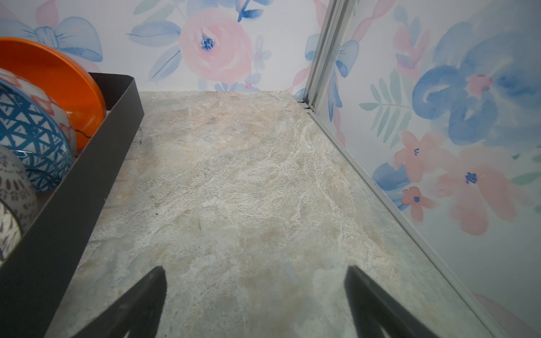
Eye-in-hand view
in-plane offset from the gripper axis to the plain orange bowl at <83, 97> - 0.202 m left, then 0.058 m up
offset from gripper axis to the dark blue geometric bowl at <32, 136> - 0.179 m left, then 0.041 m up
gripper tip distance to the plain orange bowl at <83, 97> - 0.275 m
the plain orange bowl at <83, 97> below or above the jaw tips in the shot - above
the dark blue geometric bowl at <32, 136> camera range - 0.153 m
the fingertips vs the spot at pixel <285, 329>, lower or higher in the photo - higher
